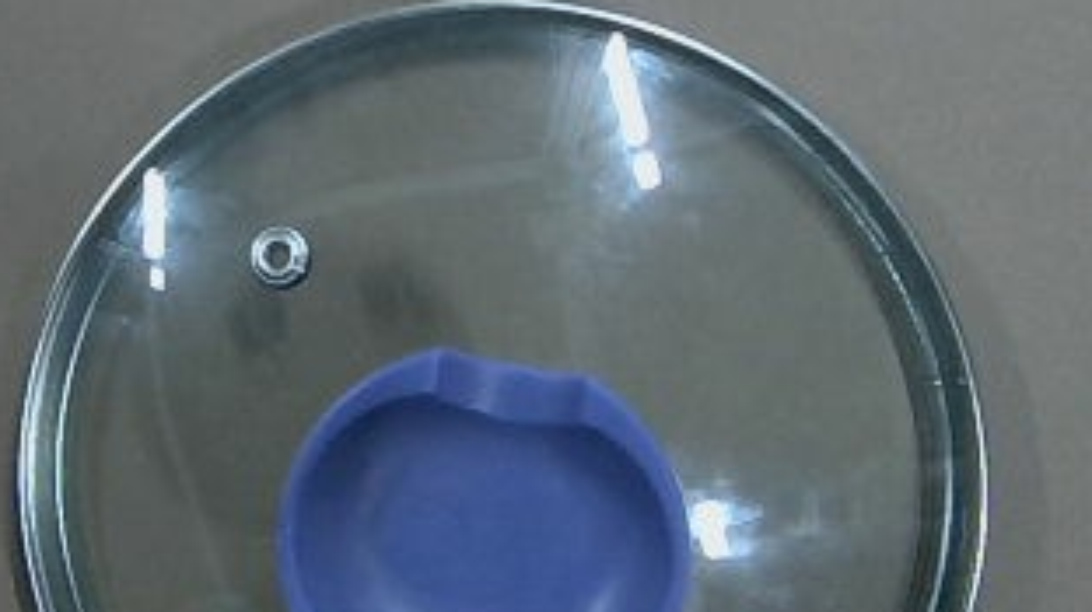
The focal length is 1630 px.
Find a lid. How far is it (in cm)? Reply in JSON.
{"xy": [509, 477], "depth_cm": 25.4}
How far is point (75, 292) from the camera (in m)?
0.303
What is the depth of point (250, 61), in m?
0.301
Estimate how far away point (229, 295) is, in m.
0.303
